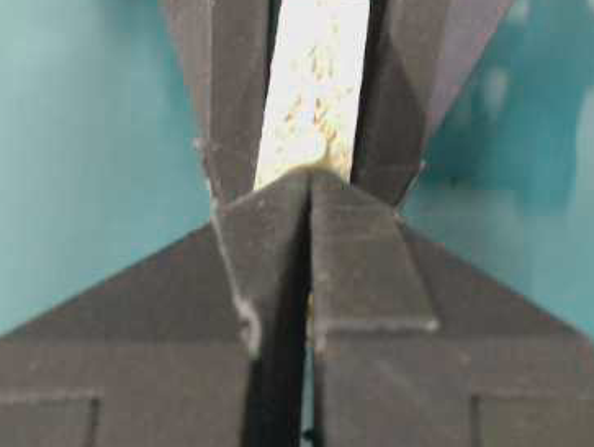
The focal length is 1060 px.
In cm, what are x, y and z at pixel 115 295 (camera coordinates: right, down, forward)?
(-1.8, 0.7, 10.5)

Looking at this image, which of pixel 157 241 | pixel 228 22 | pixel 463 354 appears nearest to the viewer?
pixel 463 354

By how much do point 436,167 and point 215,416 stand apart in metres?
0.158

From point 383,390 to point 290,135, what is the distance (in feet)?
0.280

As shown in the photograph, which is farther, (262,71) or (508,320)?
(262,71)

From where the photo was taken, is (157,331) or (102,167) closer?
(157,331)

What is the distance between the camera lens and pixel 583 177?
0.237 meters

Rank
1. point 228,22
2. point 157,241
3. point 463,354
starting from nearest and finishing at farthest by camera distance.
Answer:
1. point 463,354
2. point 228,22
3. point 157,241

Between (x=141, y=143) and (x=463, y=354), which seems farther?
(x=141, y=143)

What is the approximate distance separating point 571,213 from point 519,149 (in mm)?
18

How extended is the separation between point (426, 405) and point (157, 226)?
15.4cm

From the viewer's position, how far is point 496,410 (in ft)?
0.260

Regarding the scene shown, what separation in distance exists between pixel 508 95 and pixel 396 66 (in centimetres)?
6.1

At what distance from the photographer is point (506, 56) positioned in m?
0.245

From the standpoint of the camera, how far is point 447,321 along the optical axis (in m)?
0.095

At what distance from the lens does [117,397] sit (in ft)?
0.272

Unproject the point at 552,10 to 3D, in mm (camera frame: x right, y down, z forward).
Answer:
(61, -51, 250)

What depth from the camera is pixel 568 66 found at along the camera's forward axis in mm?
245

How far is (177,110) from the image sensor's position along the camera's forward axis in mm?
237

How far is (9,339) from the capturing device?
3.65 inches

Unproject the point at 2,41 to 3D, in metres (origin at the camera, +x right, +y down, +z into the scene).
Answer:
(-0.067, -0.041, 0.242)

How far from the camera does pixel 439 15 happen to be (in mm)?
187

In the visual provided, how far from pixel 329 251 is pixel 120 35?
0.142 meters
